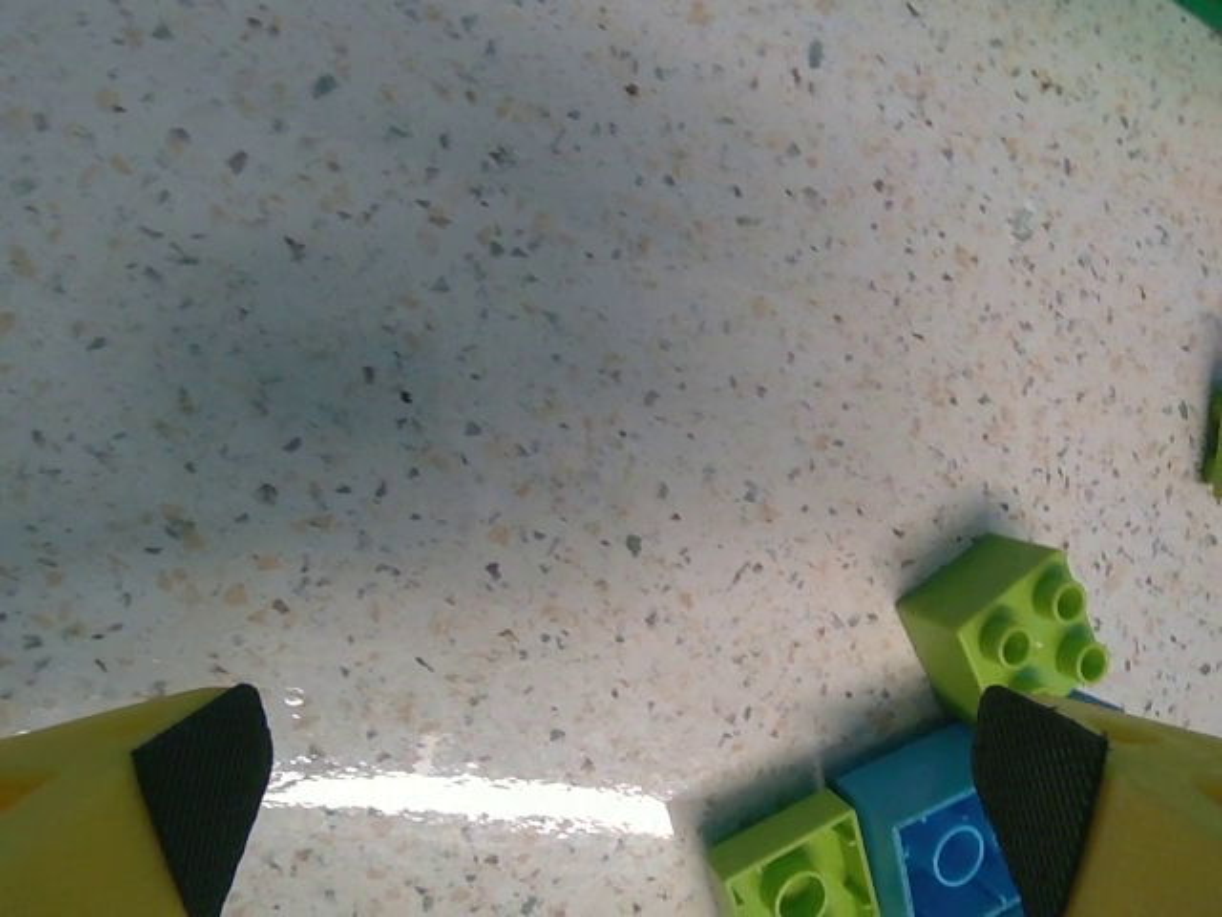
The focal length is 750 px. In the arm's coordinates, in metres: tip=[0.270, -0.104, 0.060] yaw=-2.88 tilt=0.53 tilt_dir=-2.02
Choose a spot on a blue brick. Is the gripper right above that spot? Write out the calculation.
Blue brick: pixel (930, 841)
Spot straight below the gripper: (526, 619)
Error right in the image ≈ 0.079 m
Error up in the image ≈ -0.048 m
Image right, in the arm's axes = (cos(yaw), sin(yaw)) = (cos(-2.88), sin(-2.88)) = (-0.966, -0.259)
Image up, in the arm's axes = (-sin(yaw), cos(yaw)) = (0.259, -0.966)
Move = error right × image right + error up × image up = 0.079 × (-0.966, -0.259) + (-0.048) × (0.259, -0.966) = (-0.089, 0.026) m
Goal = tip + move = (0.270, -0.104) + (-0.089, 0.026) = (0.181, -0.078) m
Distance to move = √((-0.089)² + 0.026²) = 0.093 m
Lined up (within 0.02 m)? 0.093 ≥ 0.02, so no
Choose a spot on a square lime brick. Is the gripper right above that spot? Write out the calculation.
Square lime brick: pixel (999, 616)
Spot straight below the gripper: (526, 619)
Error right in the image ≈ 0.096 m
Error up in the image ≈ -0.003 m
Image right, in the arm's axes = (cos(yaw), sin(yaw)) = (cos(-2.88), sin(-2.88)) = (-0.966, -0.259)
Image up, in the arm's axes = (-sin(yaw), cos(yaw)) = (0.259, -0.966)
Move = error right × image right + error up × image up = 0.096 × (-0.966, -0.259) + (-0.003) × (0.259, -0.966) = (-0.094, -0.022) m
Goal = tip + move = (0.270, -0.104) + (-0.094, -0.022) = (0.176, -0.126) m
Distance to move = √((-0.094)² + (-0.022)²) = 0.097 m
Lined up (within 0.02 m)? 0.097 ≥ 0.02, so no
